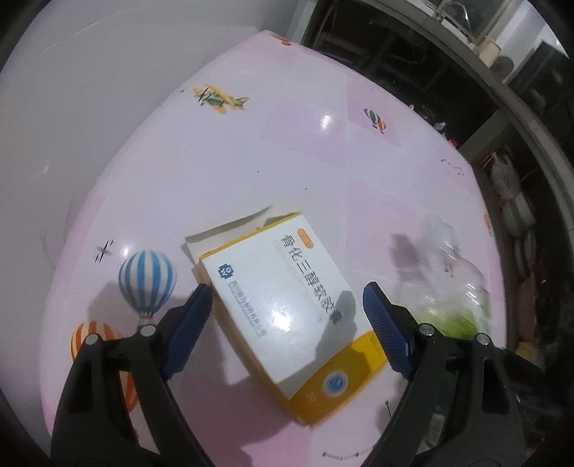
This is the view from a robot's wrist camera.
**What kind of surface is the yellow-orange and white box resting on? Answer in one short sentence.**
It is resting on a shiny pale pink surface decorated with colourful pictures.

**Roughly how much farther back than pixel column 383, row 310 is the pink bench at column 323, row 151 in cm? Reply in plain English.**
Something like 11.9 cm.

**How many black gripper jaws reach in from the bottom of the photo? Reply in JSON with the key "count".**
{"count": 2}

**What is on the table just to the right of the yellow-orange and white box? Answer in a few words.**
a shiny, clear and green object

